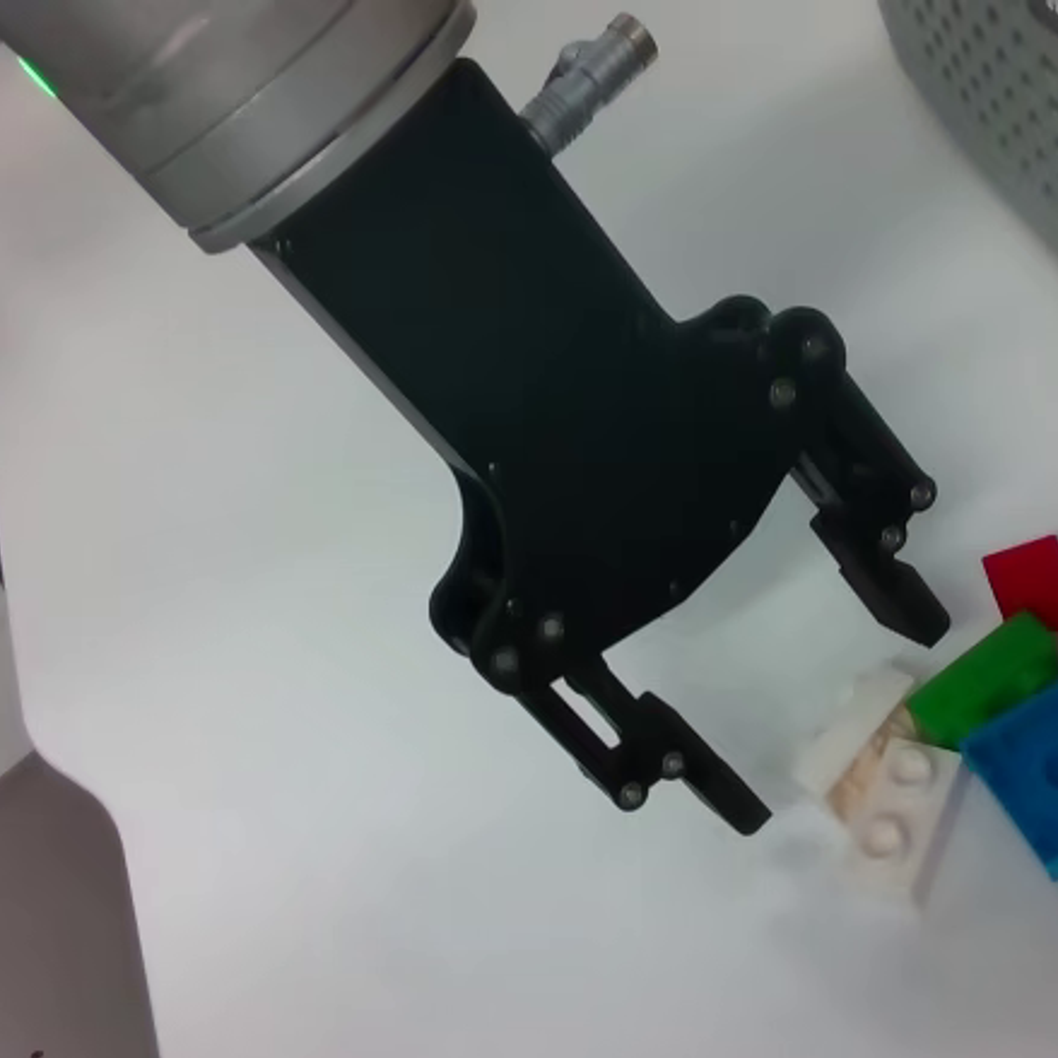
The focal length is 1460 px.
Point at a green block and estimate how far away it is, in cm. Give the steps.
Position in the image: (1013, 661)
Edge pixels: (919, 727), (1052, 636)
Size in the image = sqrt((1052 - 919)^2 + (727 - 636)^2) = 161 px
Real size: about 3.2 cm
Distance from the camera = focal length * real size / size in the image = 1460 * 3.2 / 161 = 29.0 cm
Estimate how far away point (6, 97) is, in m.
0.642
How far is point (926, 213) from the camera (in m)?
0.382
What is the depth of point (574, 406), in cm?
21.8
